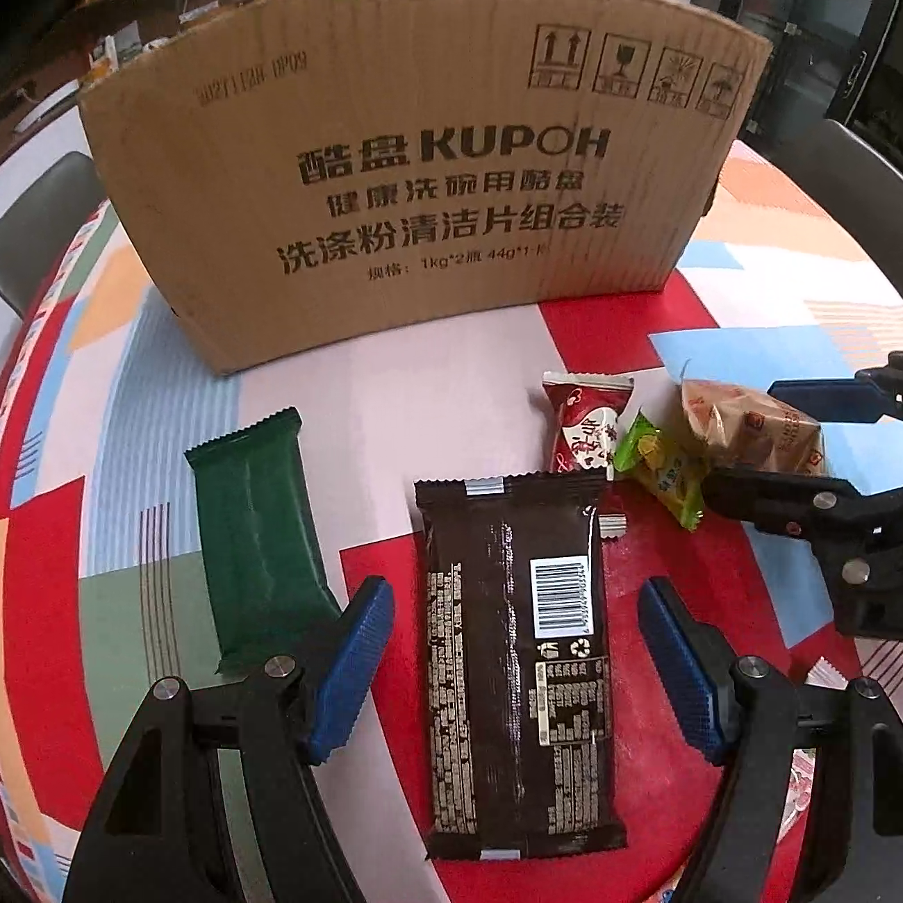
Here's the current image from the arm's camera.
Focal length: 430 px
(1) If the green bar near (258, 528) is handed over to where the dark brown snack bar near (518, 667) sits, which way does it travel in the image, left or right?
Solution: Right
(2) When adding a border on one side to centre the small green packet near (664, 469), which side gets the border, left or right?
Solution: Right
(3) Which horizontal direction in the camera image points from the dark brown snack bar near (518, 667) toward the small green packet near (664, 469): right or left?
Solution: Right
